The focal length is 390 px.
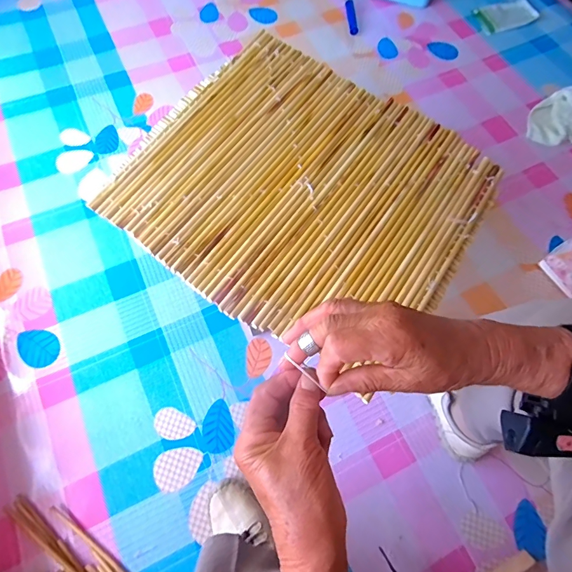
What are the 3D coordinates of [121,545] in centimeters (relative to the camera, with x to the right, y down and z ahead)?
(-26.1, 41.1, 61.4)

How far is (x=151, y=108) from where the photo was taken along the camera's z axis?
0.949 meters

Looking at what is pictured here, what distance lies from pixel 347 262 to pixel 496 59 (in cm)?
87.9

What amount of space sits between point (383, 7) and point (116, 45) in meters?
0.729

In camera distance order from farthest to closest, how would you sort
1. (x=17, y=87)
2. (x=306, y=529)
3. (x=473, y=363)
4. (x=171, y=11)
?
(x=171, y=11) > (x=17, y=87) > (x=473, y=363) > (x=306, y=529)

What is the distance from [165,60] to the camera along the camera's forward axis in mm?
1009

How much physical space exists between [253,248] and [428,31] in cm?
92.9

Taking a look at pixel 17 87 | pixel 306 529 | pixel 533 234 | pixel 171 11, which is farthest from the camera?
pixel 171 11

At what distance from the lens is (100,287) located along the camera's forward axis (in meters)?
0.773

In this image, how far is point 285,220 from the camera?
0.550m

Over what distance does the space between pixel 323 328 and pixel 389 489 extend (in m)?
0.516

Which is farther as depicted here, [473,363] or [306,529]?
[473,363]

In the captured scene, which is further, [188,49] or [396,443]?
[188,49]

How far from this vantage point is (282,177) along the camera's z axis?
1.870 ft

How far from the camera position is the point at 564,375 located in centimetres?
26.9

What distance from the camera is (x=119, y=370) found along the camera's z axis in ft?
2.356

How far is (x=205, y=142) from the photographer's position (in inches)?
22.92

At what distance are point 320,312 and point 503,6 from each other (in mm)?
1268

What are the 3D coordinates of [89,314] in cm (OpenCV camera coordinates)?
(-38.0, 5.5, 75.2)

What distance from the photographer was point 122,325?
2.456 feet

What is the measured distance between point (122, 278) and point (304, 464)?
25.52 inches

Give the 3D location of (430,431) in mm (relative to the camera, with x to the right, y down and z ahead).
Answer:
(258, 259, 692)

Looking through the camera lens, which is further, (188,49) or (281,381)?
(188,49)
